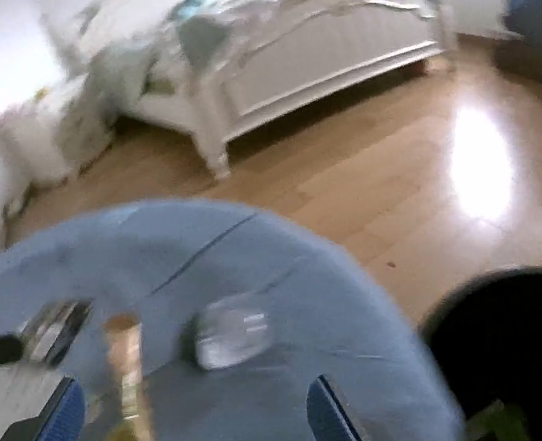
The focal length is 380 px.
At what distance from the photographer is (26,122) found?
2159 millimetres

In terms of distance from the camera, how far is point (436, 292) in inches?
34.92

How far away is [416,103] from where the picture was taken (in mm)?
1918

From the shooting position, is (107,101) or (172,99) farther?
(107,101)

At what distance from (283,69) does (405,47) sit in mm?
927

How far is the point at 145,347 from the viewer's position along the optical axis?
20.9 cm

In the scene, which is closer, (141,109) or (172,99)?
(172,99)

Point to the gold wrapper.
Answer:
(127, 399)

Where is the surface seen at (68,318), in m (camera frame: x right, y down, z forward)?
(-0.150, 0.070, 0.249)

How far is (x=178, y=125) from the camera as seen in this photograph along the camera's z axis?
178.5cm

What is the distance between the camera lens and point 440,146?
1483 mm

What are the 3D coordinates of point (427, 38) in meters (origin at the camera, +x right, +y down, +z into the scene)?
(1.049, -1.191, 2.125)

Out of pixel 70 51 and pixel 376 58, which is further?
pixel 70 51

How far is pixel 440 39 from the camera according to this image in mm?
2184

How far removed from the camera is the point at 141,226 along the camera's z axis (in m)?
0.313

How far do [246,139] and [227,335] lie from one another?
1.860 metres

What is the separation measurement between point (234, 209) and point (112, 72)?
275.3cm

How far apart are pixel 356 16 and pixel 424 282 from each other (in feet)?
4.865
